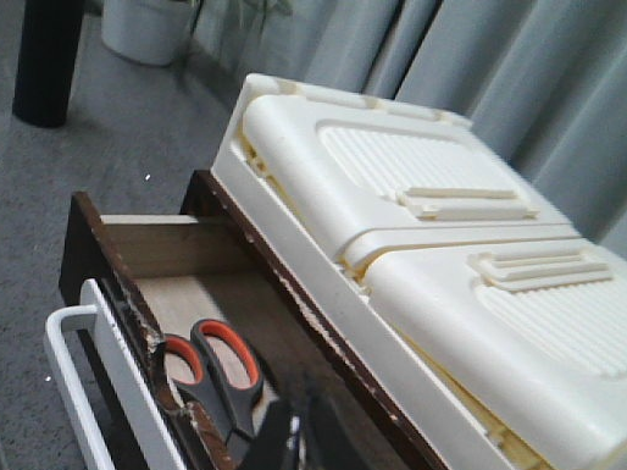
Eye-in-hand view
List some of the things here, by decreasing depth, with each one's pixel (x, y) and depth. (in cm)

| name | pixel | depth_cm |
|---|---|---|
| white pot | [150, 32] | 105.1 |
| black cylinder | [50, 36] | 72.0 |
| scissors | [229, 407] | 35.4 |

